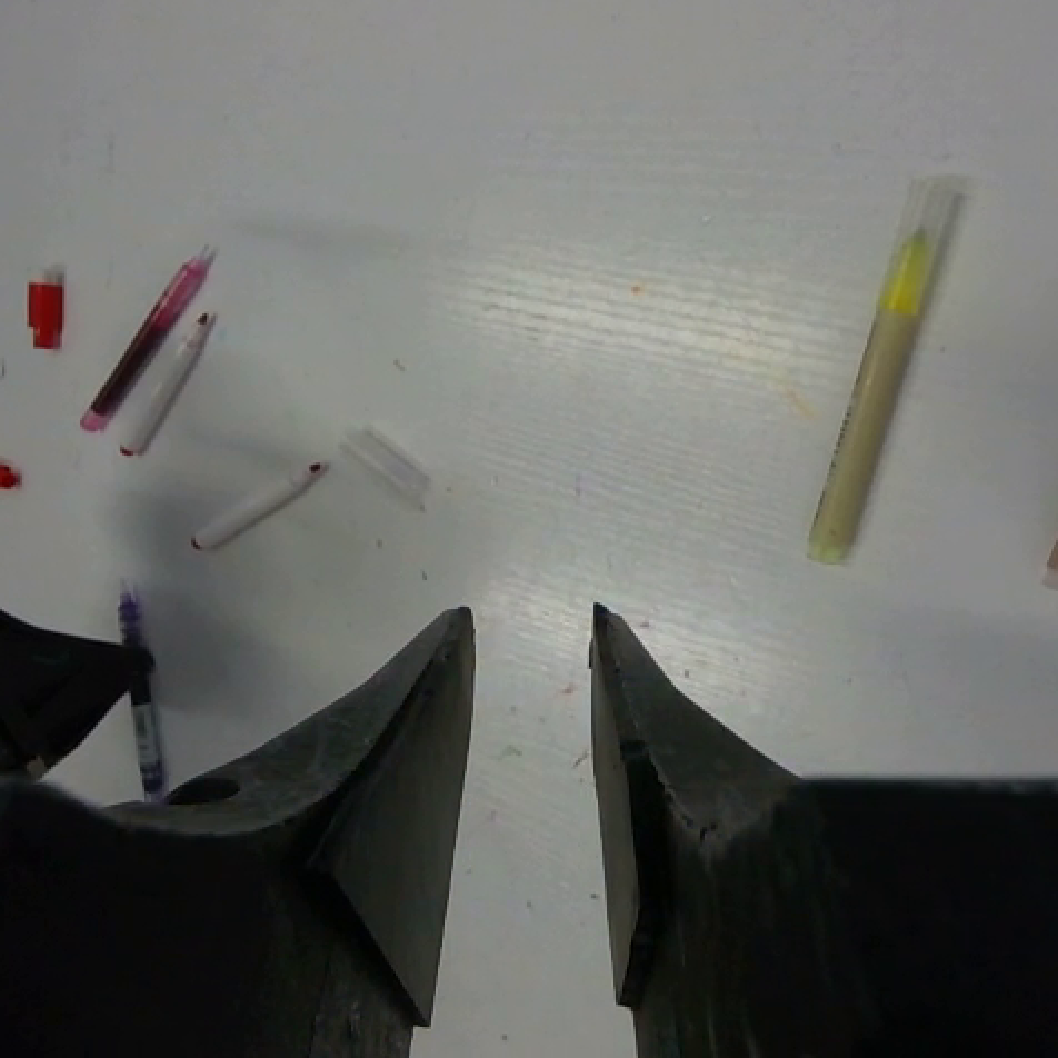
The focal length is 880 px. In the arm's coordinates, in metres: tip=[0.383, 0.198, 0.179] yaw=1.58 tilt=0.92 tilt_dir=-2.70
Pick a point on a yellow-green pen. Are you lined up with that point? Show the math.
Yellow-green pen: pixel (934, 198)
Where the gripper would land if lowered vertically: (784, 548)
Offset right in the picture: about 0.044 m
Offset up in the picture: about 0.110 m
Picture right, in the arm's axes = (cos(yaw), sin(yaw)) = (cos(1.58), sin(1.58)) = (-0.009, 1.000)
Picture up, in the arm's axes = (-sin(yaw), cos(yaw)) = (-1.000, -0.009)
Move = offset right * picture right + offset up * picture up = 0.044 * (-0.009, 1.000) + 0.110 * (-1.000, -0.009) = (-0.110, 0.043) m
Goal = tip + move = (0.383, 0.198) + (-0.110, 0.043) = (0.273, 0.241) m
Distance to move = sqrt((-0.110)^2 + 0.043^2) = 0.118 m
Lined up (within 0.02 m)? 0.118 >= 0.02, so no
